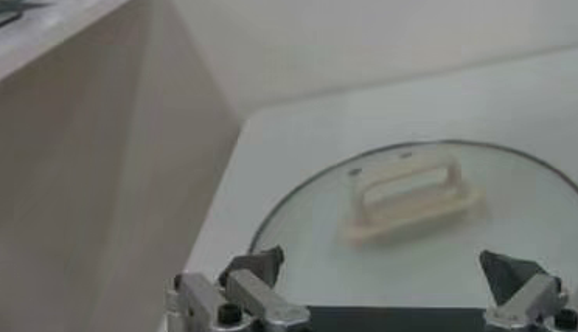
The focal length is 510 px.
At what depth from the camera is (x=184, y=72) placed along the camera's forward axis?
27.73 inches

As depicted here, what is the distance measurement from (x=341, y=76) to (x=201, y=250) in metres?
0.318

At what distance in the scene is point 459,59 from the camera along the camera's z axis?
2.131 ft

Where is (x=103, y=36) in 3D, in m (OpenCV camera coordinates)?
(-0.236, -0.168, 0.690)

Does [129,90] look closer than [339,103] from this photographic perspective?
No

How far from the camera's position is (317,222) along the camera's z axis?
460 mm

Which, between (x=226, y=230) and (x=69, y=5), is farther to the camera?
(x=69, y=5)

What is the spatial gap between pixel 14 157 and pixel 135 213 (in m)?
0.185

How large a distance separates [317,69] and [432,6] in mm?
171

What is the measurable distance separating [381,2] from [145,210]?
0.478 m

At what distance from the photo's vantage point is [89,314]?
0.966 m

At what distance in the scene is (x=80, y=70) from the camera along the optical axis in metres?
0.719

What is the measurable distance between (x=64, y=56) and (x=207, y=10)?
20.4cm

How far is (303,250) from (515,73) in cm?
36.2

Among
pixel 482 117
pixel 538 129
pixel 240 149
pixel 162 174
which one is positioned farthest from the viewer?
pixel 162 174

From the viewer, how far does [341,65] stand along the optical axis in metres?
0.675

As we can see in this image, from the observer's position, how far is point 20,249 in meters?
0.897

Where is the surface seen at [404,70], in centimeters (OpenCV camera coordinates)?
(15.6, -12.8, 66.6)

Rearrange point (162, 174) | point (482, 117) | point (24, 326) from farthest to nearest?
point (24, 326) → point (162, 174) → point (482, 117)

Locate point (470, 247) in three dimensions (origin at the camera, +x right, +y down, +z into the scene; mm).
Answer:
(140, 63, 383)

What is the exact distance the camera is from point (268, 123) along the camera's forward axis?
665mm

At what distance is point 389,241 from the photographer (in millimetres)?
415

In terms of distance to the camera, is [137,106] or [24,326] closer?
[137,106]
